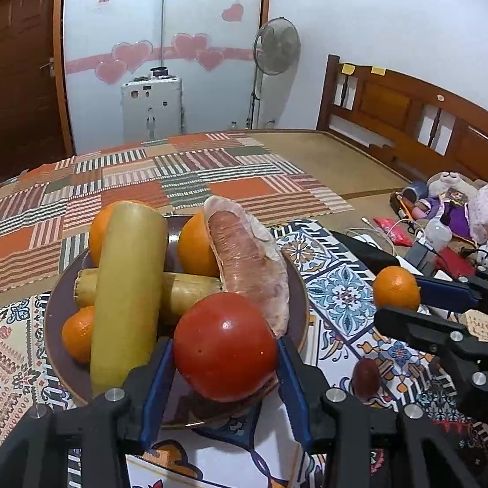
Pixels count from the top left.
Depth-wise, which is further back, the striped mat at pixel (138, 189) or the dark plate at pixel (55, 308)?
The striped mat
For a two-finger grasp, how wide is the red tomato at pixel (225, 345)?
4.2 cm
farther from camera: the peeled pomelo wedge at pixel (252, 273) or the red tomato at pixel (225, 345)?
The peeled pomelo wedge
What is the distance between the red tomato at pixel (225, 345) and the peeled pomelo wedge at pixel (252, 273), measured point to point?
6.9 cm
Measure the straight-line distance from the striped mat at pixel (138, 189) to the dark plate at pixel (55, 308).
63.6 cm
